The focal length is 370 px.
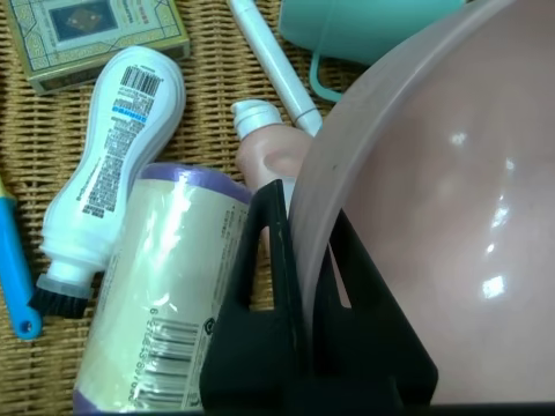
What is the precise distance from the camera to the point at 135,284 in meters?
0.156

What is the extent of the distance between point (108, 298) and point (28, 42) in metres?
0.160

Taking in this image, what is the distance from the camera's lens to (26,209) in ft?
0.674

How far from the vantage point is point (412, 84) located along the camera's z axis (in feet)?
0.235

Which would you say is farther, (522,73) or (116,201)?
(116,201)

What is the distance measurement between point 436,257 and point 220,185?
0.099 m

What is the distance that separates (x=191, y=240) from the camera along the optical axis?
6.36 inches

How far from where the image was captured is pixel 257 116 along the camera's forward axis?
21.4cm

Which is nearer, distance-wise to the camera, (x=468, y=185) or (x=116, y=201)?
(x=468, y=185)

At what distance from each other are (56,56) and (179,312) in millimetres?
167

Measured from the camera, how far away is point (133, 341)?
0.150 meters

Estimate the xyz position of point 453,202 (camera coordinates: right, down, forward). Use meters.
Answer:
(0.074, -0.002, 0.160)

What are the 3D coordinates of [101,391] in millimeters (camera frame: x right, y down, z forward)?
(-71, 74, 147)

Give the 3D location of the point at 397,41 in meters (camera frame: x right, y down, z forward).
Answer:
(0.070, -0.098, 0.222)

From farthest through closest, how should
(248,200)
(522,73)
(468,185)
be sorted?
(248,200), (468,185), (522,73)

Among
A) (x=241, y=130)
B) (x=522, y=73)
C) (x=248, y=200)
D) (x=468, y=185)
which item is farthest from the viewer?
(x=241, y=130)

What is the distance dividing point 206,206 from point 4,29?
0.191 m

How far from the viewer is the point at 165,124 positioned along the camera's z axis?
20.4cm

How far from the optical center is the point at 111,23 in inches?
8.65

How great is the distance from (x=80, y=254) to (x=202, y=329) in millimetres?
71

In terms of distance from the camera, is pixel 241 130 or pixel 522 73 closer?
pixel 522 73

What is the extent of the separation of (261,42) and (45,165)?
15.5cm

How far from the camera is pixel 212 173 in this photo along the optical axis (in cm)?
16.8
